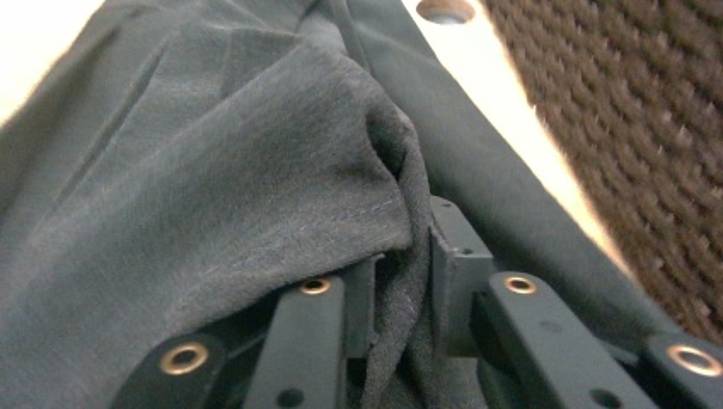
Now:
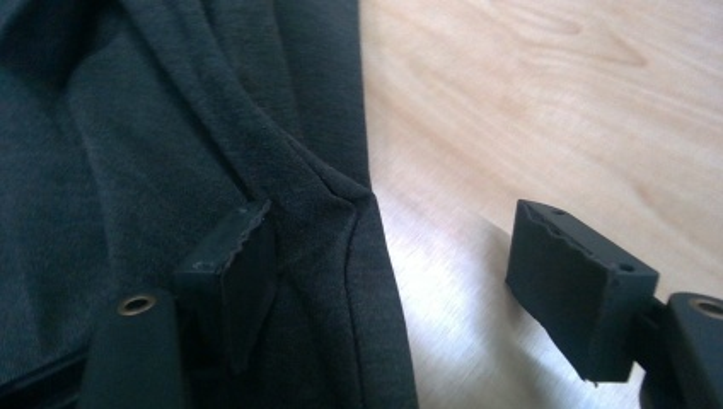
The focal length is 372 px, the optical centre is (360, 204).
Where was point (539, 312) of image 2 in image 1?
on the gripper
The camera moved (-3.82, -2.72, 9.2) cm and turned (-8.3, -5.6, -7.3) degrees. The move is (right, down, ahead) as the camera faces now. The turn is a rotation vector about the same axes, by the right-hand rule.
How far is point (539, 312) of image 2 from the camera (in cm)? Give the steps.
Same point in image 1: it moves with the camera, so can't triangulate
Estimated depth ≈ 7.9 cm
